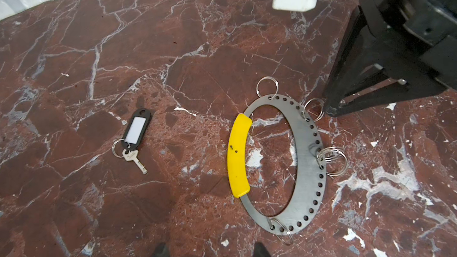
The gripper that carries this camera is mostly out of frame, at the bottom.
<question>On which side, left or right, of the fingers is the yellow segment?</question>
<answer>Right</answer>
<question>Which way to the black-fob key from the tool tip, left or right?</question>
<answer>Left</answer>
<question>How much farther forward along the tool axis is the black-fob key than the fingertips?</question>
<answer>Around 6.3 inches</answer>
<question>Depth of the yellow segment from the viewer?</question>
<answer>Around 8.1 inches</answer>
